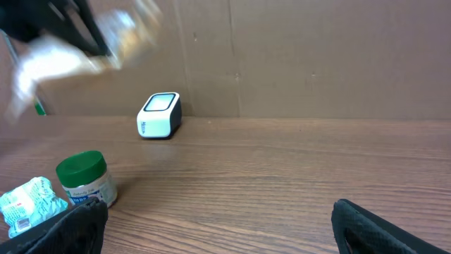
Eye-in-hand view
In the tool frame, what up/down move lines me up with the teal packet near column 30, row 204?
Down 20.2 cm.

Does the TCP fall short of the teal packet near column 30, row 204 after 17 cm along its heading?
Yes.

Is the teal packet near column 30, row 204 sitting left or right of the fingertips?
left

